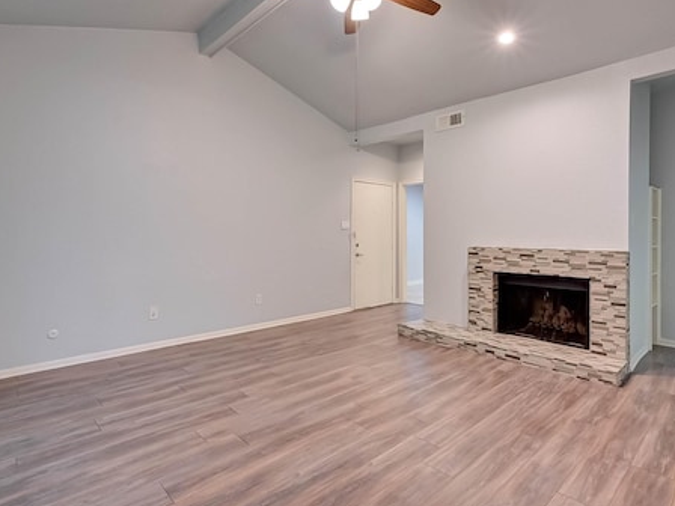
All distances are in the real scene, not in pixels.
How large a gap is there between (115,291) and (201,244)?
1.03 meters

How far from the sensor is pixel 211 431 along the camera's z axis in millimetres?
2816

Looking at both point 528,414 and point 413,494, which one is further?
point 528,414

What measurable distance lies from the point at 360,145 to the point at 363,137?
0.19m

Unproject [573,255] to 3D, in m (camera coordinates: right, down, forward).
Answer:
(2.28, 0.01, 3.95)

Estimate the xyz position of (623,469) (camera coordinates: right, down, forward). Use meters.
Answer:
(1.58, 1.19, 2.31)

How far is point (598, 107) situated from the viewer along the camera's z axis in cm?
378

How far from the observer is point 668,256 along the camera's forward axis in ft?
15.0

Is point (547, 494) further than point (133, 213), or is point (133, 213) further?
point (133, 213)

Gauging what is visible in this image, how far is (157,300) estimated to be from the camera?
4.68 meters

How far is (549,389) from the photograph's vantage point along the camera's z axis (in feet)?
11.2

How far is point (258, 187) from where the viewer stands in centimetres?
544

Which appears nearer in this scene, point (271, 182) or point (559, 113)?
point (559, 113)

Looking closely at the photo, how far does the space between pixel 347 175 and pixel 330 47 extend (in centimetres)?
226

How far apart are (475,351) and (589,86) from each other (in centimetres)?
285

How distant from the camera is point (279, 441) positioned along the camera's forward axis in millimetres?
2661

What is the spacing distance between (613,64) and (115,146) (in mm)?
4948

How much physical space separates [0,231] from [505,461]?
4.47 m

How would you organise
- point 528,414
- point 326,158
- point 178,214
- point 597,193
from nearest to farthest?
point 528,414 → point 597,193 → point 178,214 → point 326,158

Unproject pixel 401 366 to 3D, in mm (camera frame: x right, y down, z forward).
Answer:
(613, 1073, 3992)

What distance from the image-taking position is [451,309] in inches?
200

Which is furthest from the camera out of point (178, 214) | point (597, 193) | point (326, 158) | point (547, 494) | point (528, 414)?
point (326, 158)

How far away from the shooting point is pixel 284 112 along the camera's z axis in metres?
5.65
